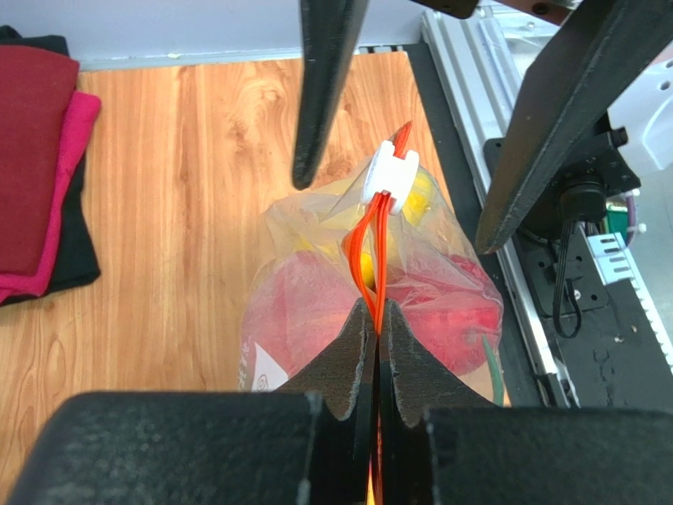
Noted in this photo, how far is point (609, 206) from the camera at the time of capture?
0.445 meters

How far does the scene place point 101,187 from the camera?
452 millimetres

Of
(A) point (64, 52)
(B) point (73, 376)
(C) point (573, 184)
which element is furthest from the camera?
(A) point (64, 52)

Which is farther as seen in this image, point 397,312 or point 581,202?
point 581,202

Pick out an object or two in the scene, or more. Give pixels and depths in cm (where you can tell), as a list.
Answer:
- orange-red zipper (376, 247)
- white slider (392, 179): 10.4 cm

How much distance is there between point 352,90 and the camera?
1.680 ft

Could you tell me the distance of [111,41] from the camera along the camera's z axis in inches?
21.36

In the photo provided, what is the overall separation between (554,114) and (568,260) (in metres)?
0.339

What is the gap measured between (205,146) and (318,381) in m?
0.432

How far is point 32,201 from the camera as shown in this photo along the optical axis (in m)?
0.400

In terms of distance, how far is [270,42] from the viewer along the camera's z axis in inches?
22.31

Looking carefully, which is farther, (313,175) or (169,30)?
(169,30)

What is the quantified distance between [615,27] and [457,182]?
0.382 metres

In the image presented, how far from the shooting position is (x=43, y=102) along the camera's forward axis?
44.6cm

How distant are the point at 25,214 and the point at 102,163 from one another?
0.305ft

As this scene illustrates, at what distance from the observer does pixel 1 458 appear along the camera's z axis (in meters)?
0.354

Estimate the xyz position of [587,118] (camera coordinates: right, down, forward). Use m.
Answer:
(0.066, -0.035, 0.114)

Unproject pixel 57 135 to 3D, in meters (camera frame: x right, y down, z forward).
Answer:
(-0.251, -0.105, 0.436)
